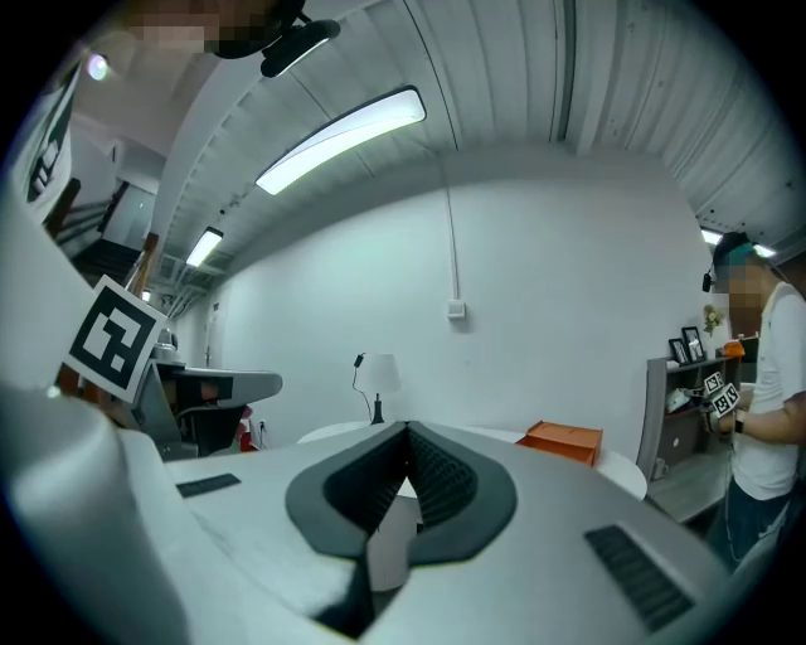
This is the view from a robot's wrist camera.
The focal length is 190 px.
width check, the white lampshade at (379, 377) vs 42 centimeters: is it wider nope
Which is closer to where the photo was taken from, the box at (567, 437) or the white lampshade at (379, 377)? box
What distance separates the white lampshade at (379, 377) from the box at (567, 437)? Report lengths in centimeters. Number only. 75
